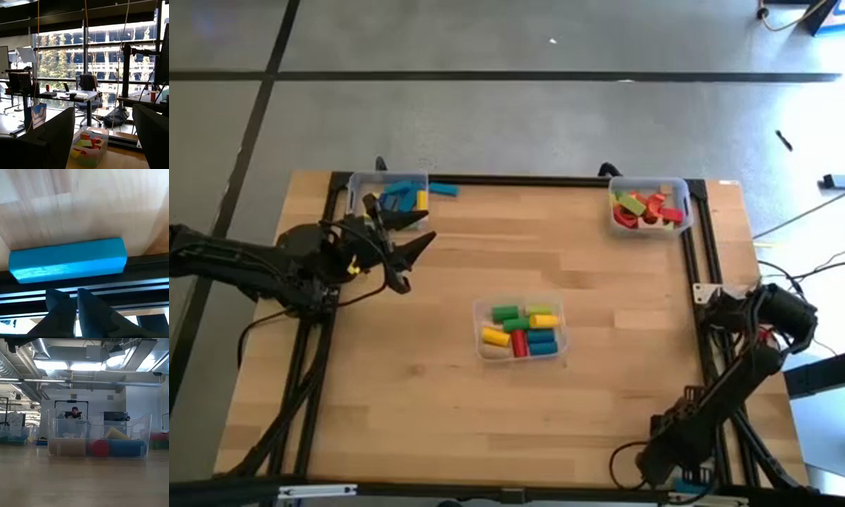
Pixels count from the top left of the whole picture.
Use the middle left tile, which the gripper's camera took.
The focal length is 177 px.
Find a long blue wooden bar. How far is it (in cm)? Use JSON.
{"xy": [67, 260], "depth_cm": 11.2}
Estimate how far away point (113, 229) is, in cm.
11.0
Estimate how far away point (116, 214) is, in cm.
10.0
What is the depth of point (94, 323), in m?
0.070
